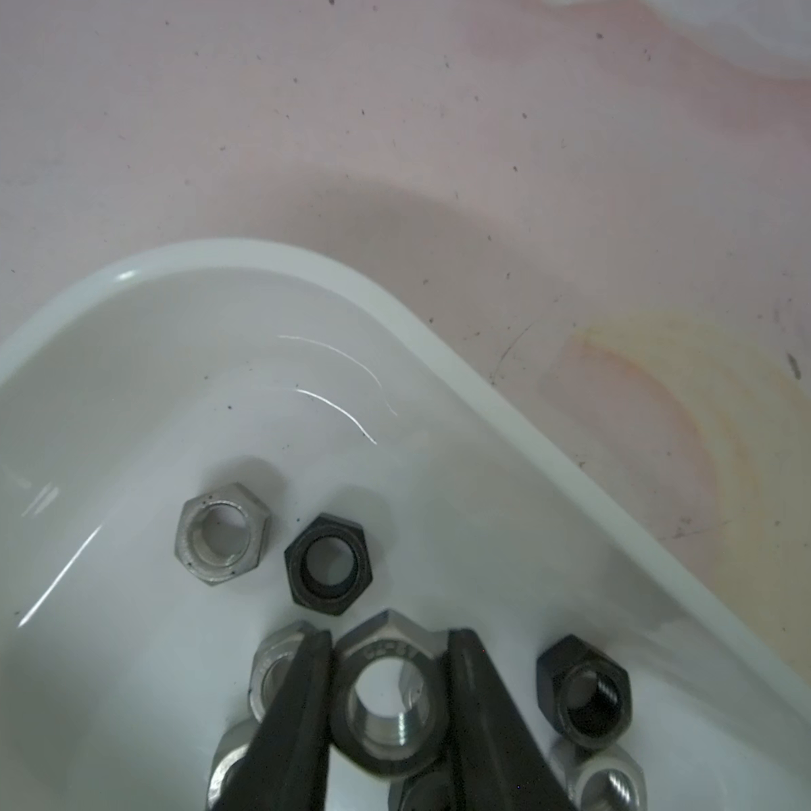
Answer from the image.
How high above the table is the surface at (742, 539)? 0.0 centimetres
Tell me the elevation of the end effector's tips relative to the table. 4.7 centimetres
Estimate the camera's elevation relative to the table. 14.8 centimetres
